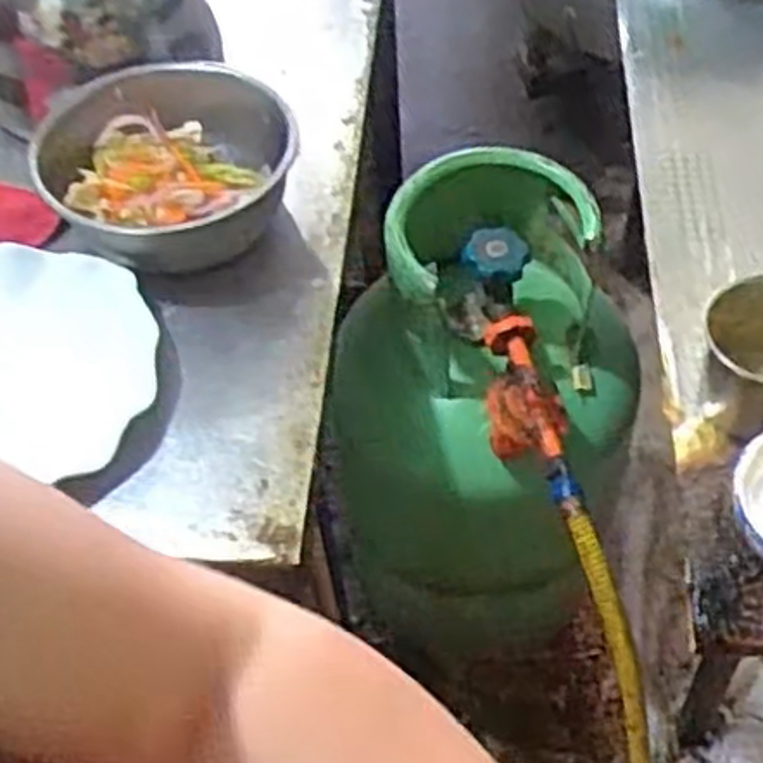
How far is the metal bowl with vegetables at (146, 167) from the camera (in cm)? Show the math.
Opposite edges: (27, 157), (296, 157)
Real span: about 21.1 cm
Apparent span = 296 - 27 = 269 px
Focal length: about 1100 px
Distance = focal length * real span / apparent span = 1100 * 21.1 / 269 = 86.3 cm
